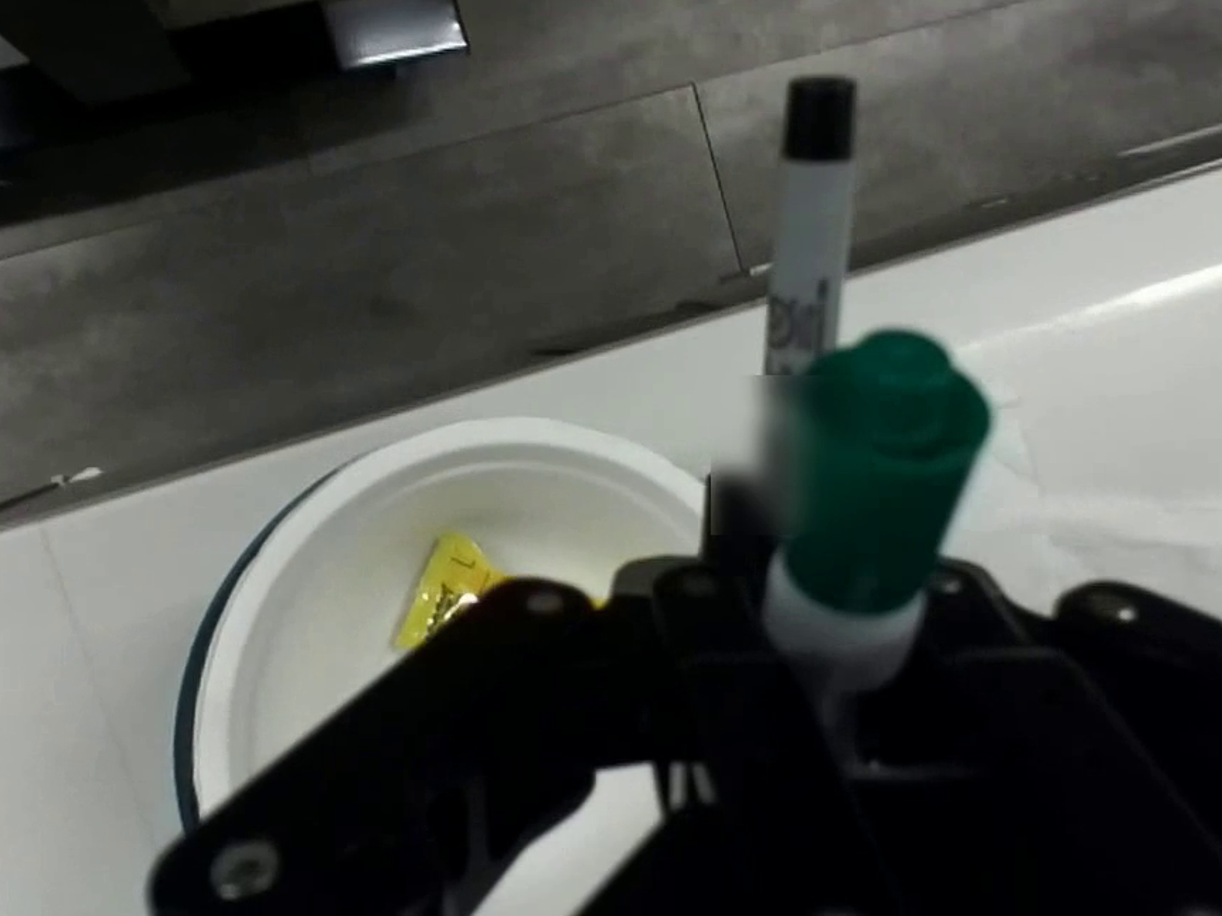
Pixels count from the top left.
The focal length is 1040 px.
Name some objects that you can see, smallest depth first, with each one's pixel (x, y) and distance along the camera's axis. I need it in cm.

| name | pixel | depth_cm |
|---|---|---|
| white bowl | [309, 617] | 28.0 |
| yellow packet | [456, 574] | 30.8 |

